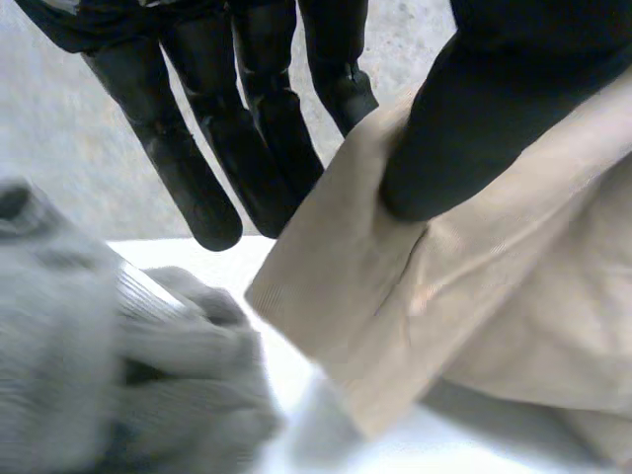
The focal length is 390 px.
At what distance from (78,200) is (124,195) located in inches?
2.72

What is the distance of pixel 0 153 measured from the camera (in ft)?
1.844

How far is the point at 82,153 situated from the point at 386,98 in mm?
518

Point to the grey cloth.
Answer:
(100, 346)

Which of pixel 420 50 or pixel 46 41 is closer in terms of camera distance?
pixel 46 41

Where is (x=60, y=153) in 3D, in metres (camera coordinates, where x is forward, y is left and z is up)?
(0.584, 0.389, 0.132)

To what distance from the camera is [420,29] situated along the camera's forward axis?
0.688 metres

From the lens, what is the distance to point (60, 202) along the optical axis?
0.602 meters

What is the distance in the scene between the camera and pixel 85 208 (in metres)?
0.617

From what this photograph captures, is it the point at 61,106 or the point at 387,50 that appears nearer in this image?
the point at 61,106

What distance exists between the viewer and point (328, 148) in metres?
0.705

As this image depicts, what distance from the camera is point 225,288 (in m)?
0.476

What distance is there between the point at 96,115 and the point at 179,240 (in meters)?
0.229

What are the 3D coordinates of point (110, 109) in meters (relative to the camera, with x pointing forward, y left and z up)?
(0.585, 0.314, 0.200)

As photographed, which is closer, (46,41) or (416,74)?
(46,41)

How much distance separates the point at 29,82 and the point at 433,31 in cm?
65.5

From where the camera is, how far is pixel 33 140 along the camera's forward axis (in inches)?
22.37

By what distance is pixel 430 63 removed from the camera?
2.336ft
